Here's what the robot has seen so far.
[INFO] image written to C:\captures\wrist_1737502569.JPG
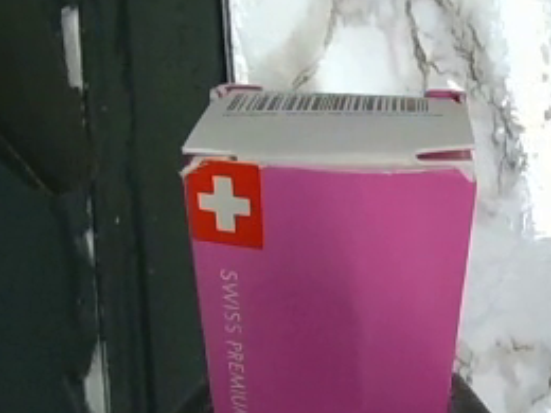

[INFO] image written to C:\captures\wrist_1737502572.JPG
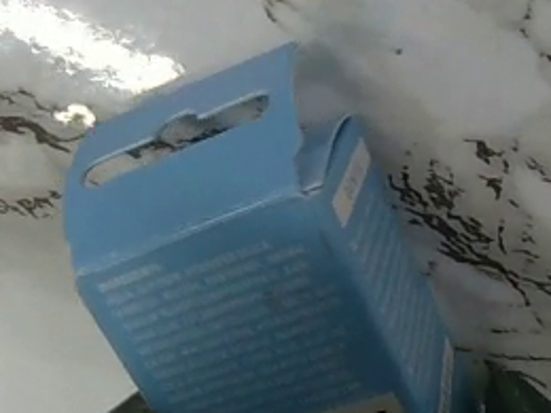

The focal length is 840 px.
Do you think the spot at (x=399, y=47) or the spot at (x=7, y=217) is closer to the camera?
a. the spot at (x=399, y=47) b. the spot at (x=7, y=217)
a
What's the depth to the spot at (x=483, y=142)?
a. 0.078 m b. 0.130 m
b
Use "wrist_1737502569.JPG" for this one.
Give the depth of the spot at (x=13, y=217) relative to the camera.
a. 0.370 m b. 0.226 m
a
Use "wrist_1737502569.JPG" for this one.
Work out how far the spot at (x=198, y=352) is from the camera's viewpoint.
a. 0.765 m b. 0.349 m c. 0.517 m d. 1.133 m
b
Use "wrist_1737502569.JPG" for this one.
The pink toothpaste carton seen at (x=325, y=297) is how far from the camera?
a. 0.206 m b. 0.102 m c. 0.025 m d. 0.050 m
b
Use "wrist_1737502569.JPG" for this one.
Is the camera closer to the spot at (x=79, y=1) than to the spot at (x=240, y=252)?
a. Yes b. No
b
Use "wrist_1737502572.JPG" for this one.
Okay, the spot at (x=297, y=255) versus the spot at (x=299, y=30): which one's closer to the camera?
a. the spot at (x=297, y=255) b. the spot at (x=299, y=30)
a
